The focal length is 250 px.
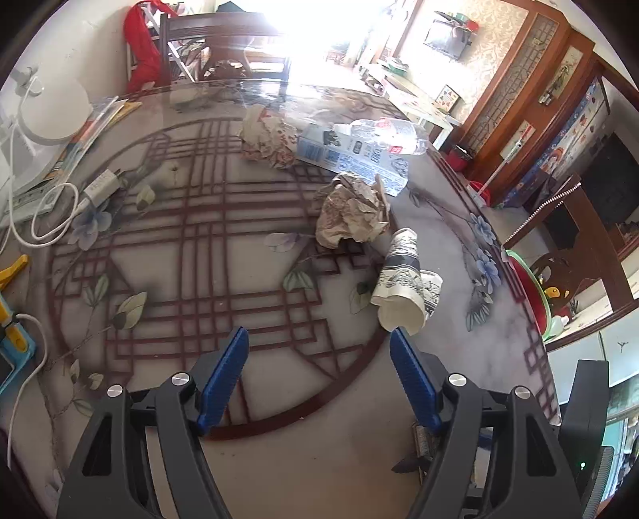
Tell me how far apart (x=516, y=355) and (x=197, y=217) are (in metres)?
0.429

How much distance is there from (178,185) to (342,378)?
0.267 m

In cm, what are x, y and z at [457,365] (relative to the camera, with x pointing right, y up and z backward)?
(14.5, -10.0, -21.4)

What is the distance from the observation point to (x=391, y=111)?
520 millimetres

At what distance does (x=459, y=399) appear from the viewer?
0.061 meters

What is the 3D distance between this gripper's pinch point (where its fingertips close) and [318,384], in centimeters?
7.4

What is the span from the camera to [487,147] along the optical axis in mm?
1737

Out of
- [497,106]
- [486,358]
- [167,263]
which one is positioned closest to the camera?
[167,263]

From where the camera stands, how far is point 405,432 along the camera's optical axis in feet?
0.557

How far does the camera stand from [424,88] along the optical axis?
2.333 m

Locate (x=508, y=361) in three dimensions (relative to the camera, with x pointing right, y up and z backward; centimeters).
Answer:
(24.3, -12.0, -23.1)

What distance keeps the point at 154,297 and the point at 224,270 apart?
0.229 feet

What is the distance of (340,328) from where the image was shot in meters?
0.207

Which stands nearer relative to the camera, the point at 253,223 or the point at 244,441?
the point at 244,441

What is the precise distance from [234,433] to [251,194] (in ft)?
0.769

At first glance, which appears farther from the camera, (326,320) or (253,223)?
(253,223)

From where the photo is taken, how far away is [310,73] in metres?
2.668

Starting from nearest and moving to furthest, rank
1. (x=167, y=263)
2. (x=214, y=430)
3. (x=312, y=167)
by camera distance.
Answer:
(x=214, y=430)
(x=167, y=263)
(x=312, y=167)

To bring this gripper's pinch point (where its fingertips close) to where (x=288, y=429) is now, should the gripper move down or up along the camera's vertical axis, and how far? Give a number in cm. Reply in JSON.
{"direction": "down", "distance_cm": 8.5}

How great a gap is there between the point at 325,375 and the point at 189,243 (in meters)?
0.171

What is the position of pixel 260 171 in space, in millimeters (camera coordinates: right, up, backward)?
(-73, 120, -280)

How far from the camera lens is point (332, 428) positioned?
0.533ft

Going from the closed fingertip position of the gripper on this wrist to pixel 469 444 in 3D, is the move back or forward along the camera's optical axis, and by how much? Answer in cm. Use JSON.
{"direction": "back", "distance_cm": 8.7}

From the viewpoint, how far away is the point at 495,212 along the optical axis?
1917 millimetres

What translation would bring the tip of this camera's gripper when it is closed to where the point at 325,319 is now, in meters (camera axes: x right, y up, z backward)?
(0.005, -0.008, -0.077)

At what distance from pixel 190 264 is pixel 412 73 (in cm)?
379.5

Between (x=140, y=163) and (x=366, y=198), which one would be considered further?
(x=140, y=163)
